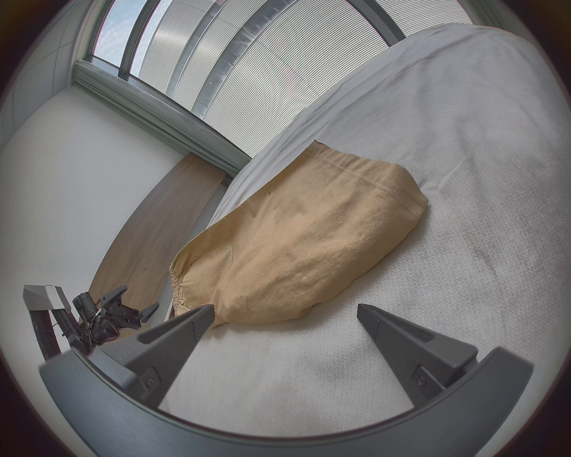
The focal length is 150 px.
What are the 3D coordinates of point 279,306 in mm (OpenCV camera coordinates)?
(-5, 65, 122)

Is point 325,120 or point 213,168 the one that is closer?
point 325,120

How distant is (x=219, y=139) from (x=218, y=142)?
0.018m

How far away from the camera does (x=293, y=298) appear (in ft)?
0.379

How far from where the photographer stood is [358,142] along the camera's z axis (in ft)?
0.608

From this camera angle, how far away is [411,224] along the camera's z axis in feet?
0.273

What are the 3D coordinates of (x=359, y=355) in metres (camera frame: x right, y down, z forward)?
(0.046, 0.078, 0.073)

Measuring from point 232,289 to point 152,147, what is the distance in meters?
1.541

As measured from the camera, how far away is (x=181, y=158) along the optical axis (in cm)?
114.0

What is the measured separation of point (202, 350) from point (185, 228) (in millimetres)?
895

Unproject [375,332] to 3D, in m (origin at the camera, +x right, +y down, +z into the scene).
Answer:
(0.048, 0.055, 0.066)

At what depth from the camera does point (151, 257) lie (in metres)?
0.716

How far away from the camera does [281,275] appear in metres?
0.132

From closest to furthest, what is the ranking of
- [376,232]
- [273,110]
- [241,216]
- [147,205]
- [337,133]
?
[376,232] < [337,133] < [241,216] < [147,205] < [273,110]

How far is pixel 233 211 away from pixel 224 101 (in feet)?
3.664

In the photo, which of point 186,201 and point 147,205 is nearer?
point 147,205

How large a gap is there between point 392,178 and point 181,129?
4.665 feet

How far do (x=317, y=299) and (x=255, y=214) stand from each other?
0.227 meters

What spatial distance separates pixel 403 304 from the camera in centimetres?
7.1

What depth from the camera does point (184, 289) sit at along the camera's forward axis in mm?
283

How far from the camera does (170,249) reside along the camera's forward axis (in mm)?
806

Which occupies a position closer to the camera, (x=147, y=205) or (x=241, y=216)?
(x=241, y=216)

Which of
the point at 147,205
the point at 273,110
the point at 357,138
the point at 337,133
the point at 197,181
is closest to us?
the point at 357,138
